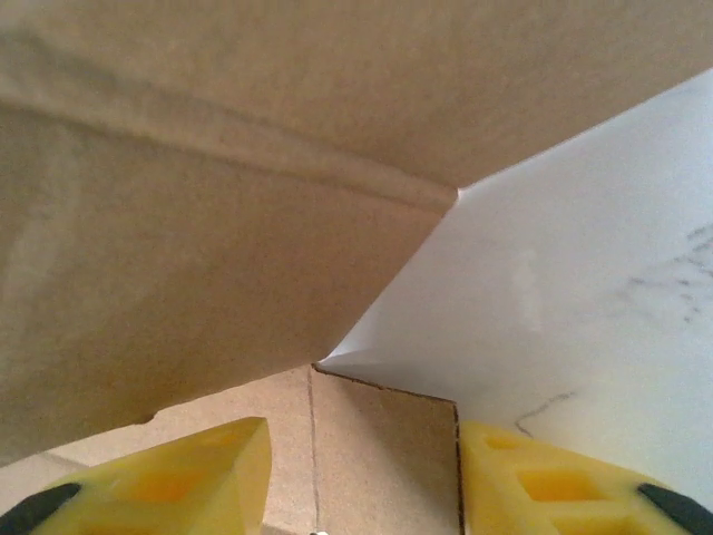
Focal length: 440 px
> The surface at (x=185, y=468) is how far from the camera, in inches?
Its depth is about 2.7 inches.
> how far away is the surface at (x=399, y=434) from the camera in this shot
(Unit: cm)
I'd estimate 10.5 centimetres.
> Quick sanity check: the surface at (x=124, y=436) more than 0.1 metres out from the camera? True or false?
True
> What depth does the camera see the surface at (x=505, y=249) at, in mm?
The camera is 90 millimetres from the surface at (x=505, y=249).
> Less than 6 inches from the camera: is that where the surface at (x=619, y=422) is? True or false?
True
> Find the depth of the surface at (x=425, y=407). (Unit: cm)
That's 10.1 centimetres.
